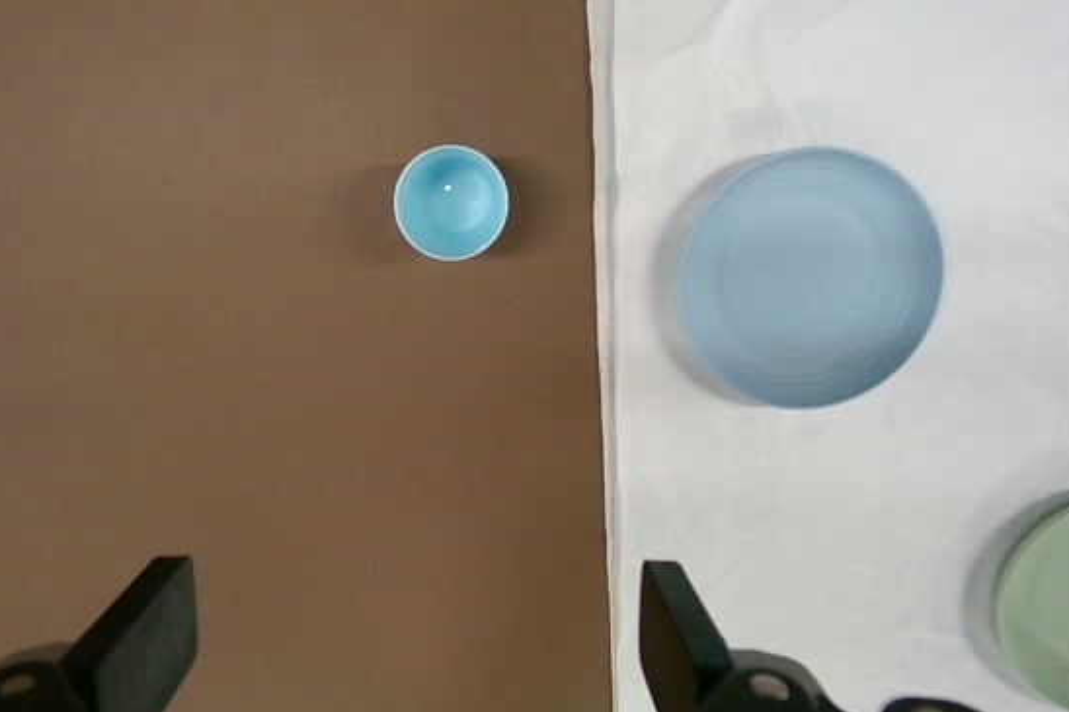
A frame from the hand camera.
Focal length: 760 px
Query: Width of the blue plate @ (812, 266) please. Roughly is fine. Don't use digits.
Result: one hundred ninety-six millimetres
